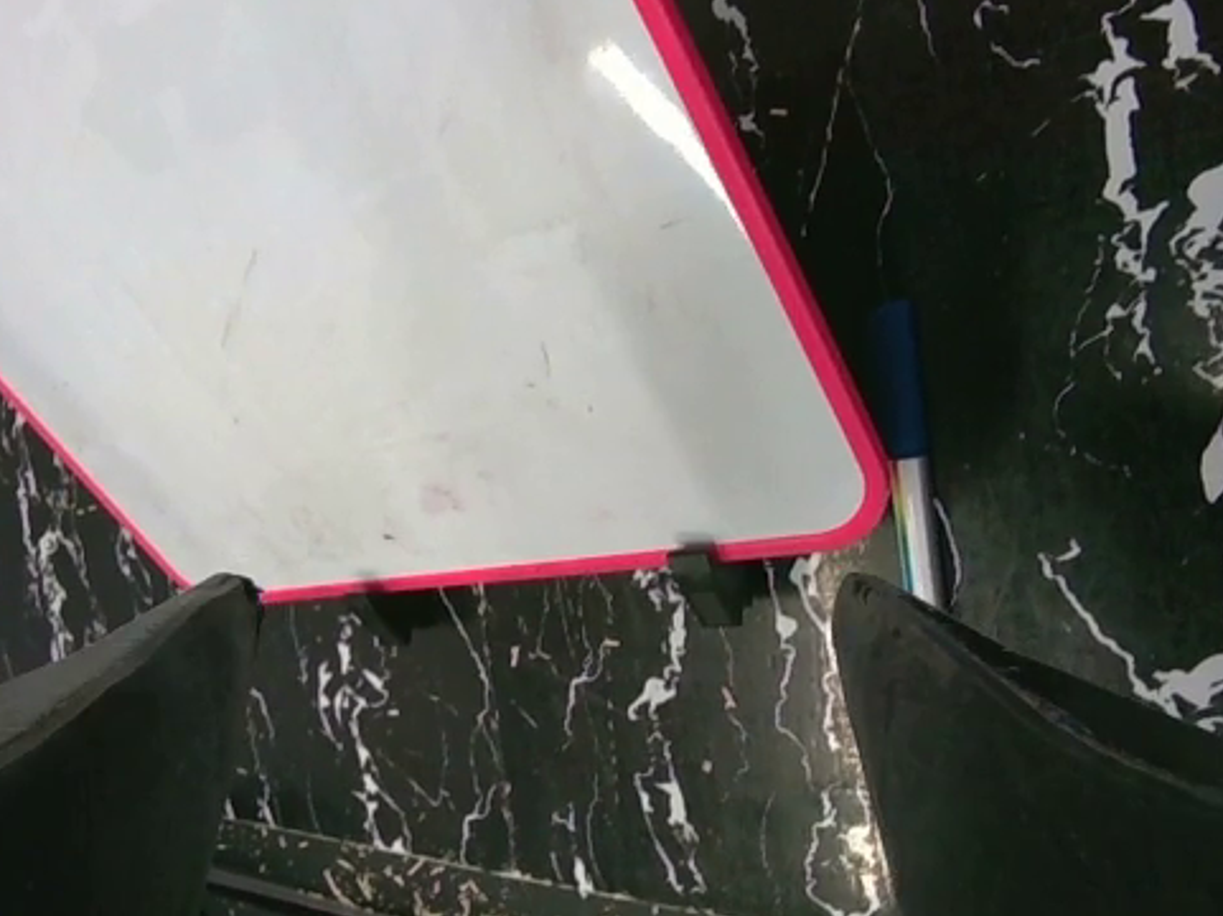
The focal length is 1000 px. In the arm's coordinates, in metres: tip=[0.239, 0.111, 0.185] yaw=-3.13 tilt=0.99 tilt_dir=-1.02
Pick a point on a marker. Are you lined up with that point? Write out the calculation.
Marker: at (903, 431)
Spot straight below the gripper: (880, 519)
Error right in the picture ≈ -0.005 m (measured parallel to the ground, though from here the point appears right of the landing spot)
Error up in the picture ≈ 0.022 m
Picture right, in the arm's axes = (cos(yaw), sin(yaw)) = (cos(-3.13), sin(-3.13)) = (-1.000, -0.012)
Picture up, in the arm's axes = (-sin(yaw), cos(yaw)) = (0.012, -1.000)
Move = error right × picture right + error up × picture up = -0.005 × (-1.000, -0.012) + 0.022 × (0.012, -1.000) = (0.005, -0.022) m
Target = tip + move = (0.239, 0.111) + (0.005, -0.022) = (0.244, 0.089) m
Length of the move = √(0.005² + (-0.022)²) = 0.023 m
Lined up (within 0.02 m)? 0.023 ≥ 0.02, so no
